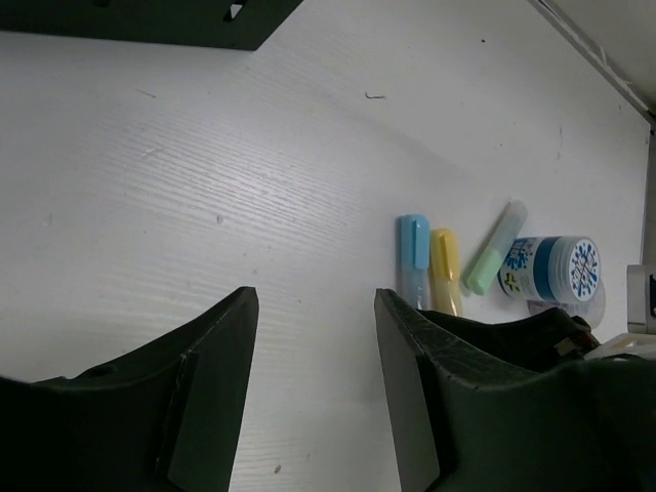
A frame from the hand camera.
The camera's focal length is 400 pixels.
Query: Estimate depth: the green stick at (495, 250).
(1) 381 mm
(2) 191 mm
Result: (1) 381 mm
Query: Estimate depth: the sticks at (414, 246).
(1) 570 mm
(2) 999 mm
(3) 325 mm
(4) 185 mm
Result: (3) 325 mm
Query: Estimate depth: the point at (10, 122).
(1) 195 mm
(2) 373 mm
(3) 714 mm
Result: (1) 195 mm
Query: Estimate depth: the point at (154, 40).
(1) 377 mm
(2) 226 mm
Result: (2) 226 mm
Query: Estimate depth: the point at (548, 261).
(1) 213 mm
(2) 365 mm
Result: (2) 365 mm
